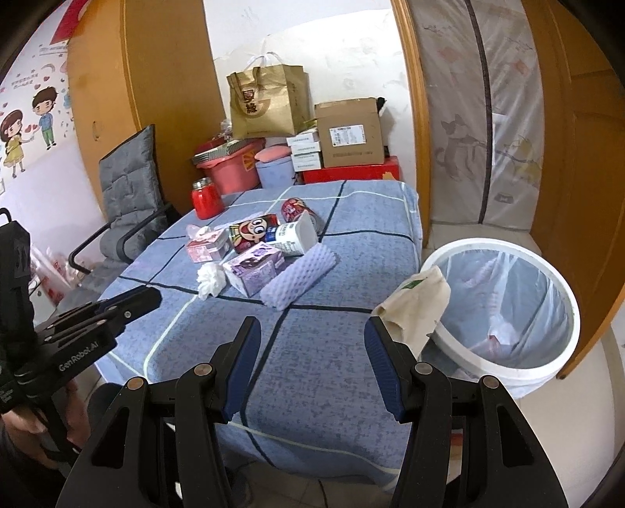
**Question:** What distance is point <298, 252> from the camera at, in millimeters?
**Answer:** Point <298, 252> sits about 344 mm away.

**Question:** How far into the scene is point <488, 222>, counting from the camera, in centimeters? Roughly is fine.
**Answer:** Depth: 119 cm.

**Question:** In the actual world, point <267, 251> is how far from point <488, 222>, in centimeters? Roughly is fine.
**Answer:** 147 cm

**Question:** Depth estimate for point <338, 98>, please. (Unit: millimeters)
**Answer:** Roughly 875 mm from the viewpoint.

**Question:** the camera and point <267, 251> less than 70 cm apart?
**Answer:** Yes.

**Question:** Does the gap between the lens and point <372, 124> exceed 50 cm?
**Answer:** Yes.

